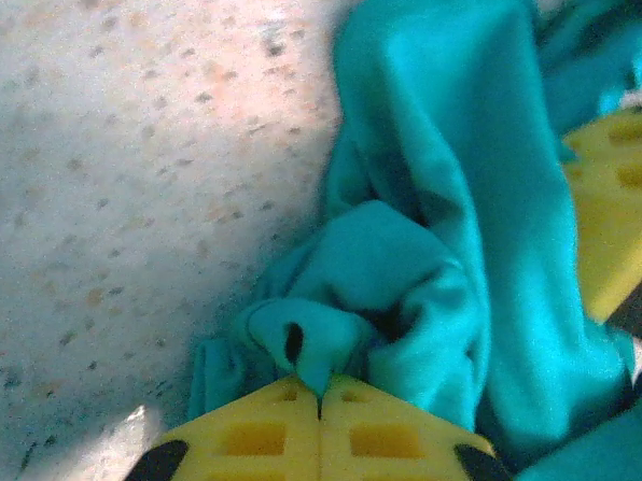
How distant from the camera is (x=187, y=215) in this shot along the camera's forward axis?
0.093 meters

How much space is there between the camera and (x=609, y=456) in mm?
102

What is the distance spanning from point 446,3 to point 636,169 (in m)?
0.061

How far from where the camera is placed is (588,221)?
98 mm

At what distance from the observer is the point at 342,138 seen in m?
0.115

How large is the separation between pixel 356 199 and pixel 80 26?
0.233 ft

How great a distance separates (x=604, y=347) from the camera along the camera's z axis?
0.106 meters

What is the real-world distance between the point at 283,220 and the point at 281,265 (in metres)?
0.016

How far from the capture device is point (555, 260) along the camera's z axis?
0.315 feet

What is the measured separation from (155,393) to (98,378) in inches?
0.54

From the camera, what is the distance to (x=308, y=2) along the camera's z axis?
4.16 inches

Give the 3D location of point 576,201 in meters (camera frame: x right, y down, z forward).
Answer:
(0.061, -0.009, 0.100)

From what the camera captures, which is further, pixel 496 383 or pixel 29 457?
pixel 496 383

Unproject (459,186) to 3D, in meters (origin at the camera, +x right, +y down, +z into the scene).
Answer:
(0.031, -0.012, 0.095)

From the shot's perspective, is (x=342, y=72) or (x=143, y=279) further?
(x=342, y=72)

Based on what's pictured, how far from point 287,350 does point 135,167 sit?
0.048 meters

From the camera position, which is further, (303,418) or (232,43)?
(232,43)

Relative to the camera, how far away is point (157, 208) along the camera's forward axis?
0.088 meters

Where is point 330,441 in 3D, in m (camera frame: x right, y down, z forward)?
(0.001, 0.031, 0.063)

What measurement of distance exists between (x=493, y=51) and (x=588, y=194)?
0.045 meters

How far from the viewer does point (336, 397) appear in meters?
0.077
